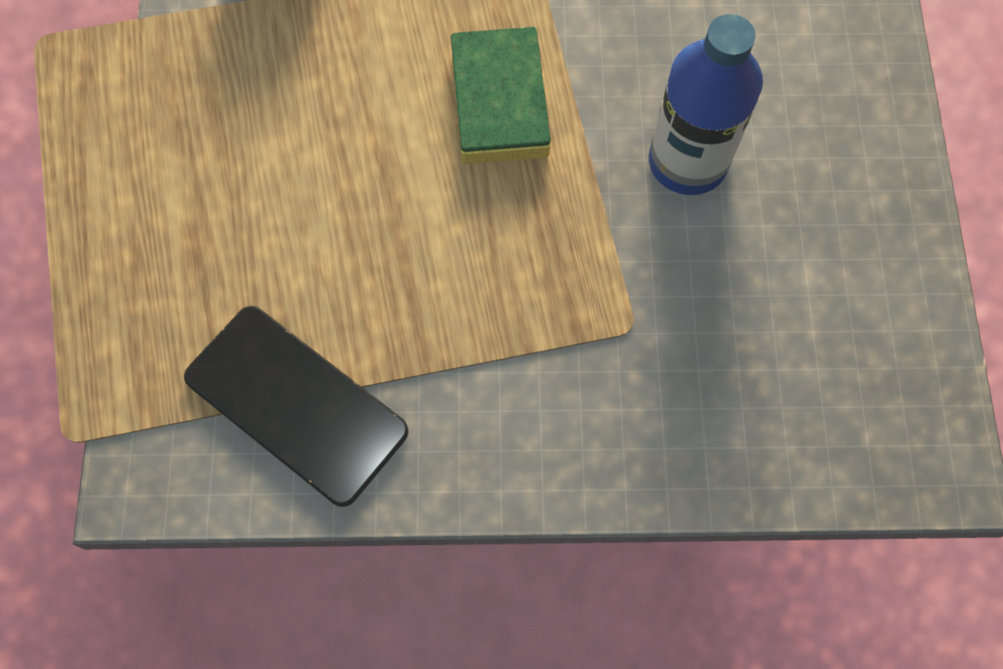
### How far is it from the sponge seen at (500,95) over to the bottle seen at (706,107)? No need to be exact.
About 17 centimeters.

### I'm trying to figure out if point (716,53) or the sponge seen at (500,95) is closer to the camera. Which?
Point (716,53).

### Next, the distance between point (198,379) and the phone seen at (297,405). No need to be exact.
About 7 centimeters.

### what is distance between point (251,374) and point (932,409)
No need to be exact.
About 48 centimeters.

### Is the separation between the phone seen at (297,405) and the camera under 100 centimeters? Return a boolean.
True

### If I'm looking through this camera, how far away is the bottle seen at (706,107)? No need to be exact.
About 70 centimeters.

